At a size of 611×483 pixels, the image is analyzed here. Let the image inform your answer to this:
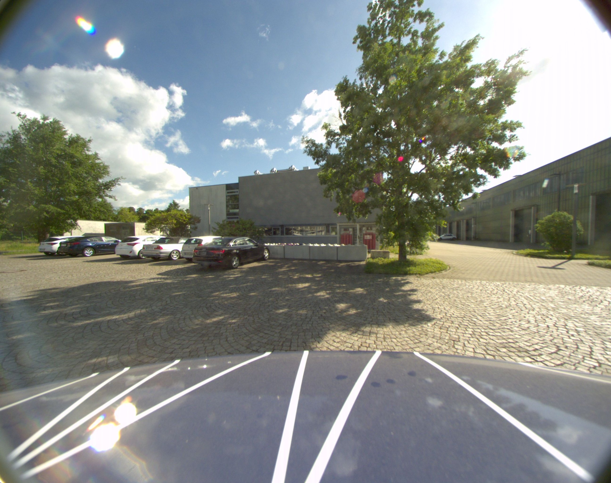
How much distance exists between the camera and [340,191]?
9.09 meters

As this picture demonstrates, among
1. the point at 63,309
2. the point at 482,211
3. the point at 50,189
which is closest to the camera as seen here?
the point at 63,309

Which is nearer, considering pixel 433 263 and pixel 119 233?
pixel 433 263

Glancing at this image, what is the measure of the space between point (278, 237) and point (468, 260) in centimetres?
1817

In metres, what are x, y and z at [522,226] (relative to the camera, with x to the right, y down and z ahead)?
(32.71, -2.68, 32.45)

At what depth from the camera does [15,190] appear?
52.6 ft

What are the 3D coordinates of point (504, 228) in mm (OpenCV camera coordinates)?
(33682, -2572, 36565)

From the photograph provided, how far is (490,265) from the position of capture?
35.0 feet

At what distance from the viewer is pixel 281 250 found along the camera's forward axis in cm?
1323

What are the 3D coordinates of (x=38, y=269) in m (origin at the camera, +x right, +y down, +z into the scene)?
(-13.25, 1.26, 10.61)

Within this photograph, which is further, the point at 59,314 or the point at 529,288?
the point at 529,288

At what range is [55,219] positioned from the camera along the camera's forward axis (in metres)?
19.4

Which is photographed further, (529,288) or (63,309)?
(529,288)

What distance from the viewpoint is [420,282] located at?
7.22m

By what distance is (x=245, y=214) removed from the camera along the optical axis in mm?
26575

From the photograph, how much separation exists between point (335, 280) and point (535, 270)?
863 cm

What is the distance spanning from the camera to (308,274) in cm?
883

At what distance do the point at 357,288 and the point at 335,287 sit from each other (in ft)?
2.27

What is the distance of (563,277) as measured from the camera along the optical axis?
7635 millimetres

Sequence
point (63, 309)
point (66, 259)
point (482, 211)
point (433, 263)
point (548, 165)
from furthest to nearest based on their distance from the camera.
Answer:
1. point (482, 211)
2. point (548, 165)
3. point (66, 259)
4. point (433, 263)
5. point (63, 309)

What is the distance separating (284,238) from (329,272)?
1632 centimetres

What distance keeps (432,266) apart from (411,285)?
353 cm

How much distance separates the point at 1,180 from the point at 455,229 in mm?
77270
